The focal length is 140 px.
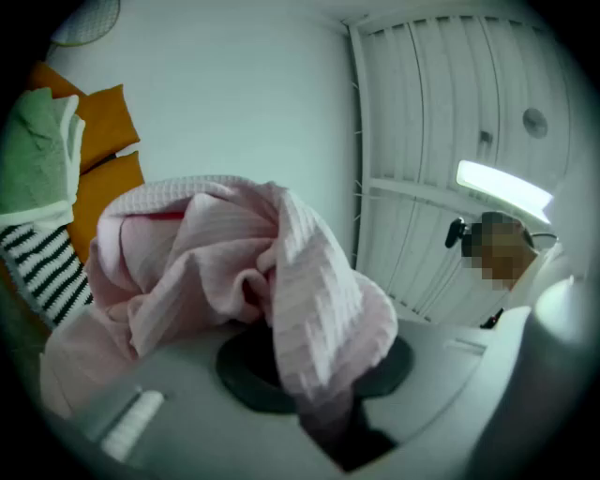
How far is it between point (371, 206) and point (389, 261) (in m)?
0.989

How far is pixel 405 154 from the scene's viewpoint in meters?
1.290

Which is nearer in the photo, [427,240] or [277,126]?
[277,126]

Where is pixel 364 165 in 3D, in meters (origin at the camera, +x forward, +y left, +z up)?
(1.620, -0.804, 0.955)

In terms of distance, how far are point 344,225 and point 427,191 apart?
3.888 feet

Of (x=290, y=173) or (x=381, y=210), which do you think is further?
(x=381, y=210)

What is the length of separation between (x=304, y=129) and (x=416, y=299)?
2.956 meters

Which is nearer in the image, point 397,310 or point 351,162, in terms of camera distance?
point 351,162

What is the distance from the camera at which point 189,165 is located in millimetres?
779

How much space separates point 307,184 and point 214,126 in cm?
99.4

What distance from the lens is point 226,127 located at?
81.6 centimetres

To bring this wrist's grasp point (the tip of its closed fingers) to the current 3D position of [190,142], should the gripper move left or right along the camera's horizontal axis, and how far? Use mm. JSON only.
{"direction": "left", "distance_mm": 780}

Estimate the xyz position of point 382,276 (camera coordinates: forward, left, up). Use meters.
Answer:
(2.404, -1.523, -0.695)

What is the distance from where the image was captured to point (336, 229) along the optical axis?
6.579 ft

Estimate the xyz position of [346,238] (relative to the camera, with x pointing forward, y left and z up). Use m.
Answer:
(2.258, -0.730, 0.011)

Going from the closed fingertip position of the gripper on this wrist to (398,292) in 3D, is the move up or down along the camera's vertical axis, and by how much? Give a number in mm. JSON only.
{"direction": "down", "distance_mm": 939}

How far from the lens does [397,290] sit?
2.210m

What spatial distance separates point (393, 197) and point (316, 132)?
4.160 ft

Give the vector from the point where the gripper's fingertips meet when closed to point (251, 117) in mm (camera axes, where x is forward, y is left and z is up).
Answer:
(772, 406, 1020)

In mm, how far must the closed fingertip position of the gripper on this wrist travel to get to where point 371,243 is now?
2516

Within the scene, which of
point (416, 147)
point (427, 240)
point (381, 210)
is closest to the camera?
point (416, 147)

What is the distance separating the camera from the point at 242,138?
92.0 cm

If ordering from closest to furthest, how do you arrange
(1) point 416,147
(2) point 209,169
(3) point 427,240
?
(2) point 209,169
(1) point 416,147
(3) point 427,240

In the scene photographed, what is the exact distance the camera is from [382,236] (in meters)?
2.088

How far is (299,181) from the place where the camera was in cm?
137.7

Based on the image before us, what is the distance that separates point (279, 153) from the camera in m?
1.148

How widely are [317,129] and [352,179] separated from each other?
0.831 meters
